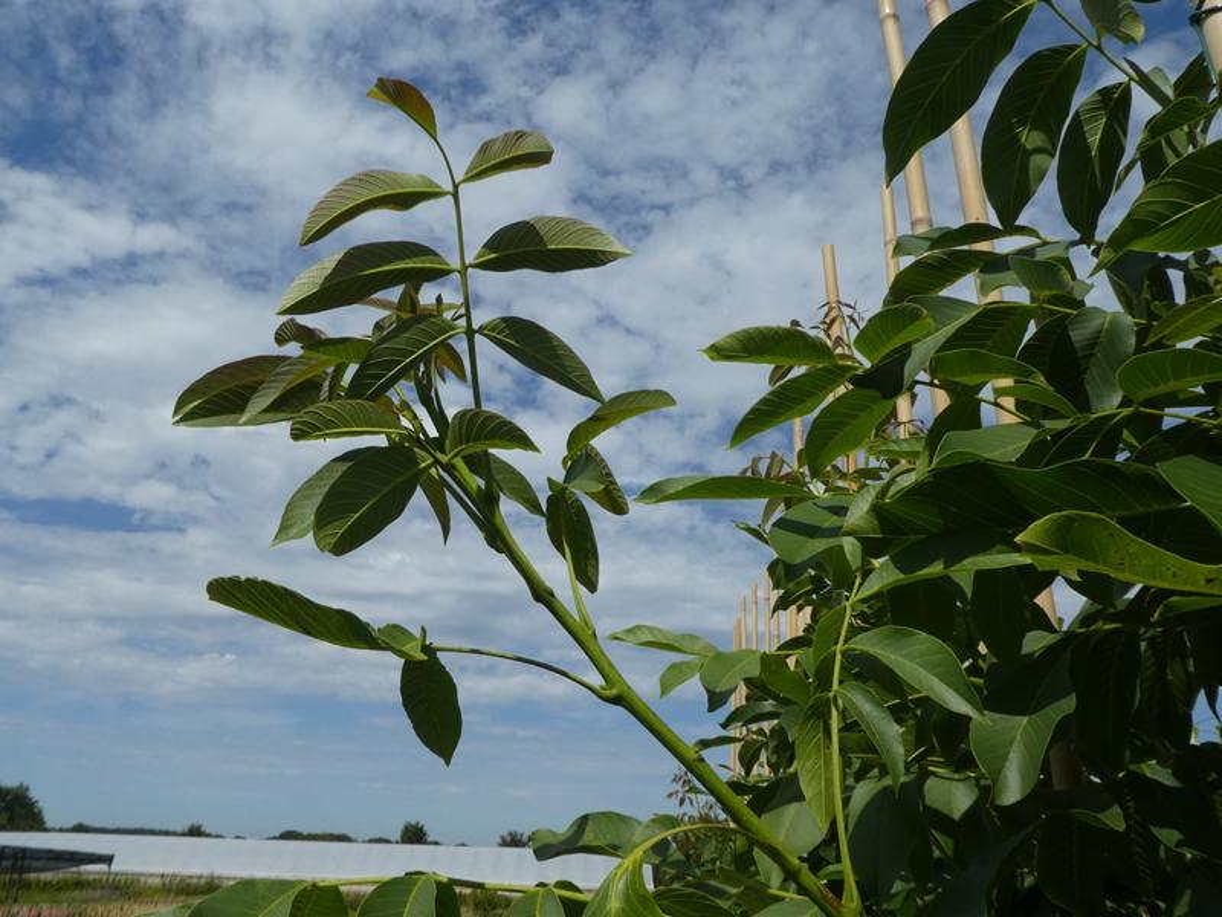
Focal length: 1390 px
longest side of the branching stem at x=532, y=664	9.9 cm
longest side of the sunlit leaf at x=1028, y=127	11.5 cm
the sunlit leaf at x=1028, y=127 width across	4.5 cm
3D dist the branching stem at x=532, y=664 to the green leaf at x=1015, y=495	27.7 cm
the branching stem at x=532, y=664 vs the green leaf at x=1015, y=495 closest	The green leaf
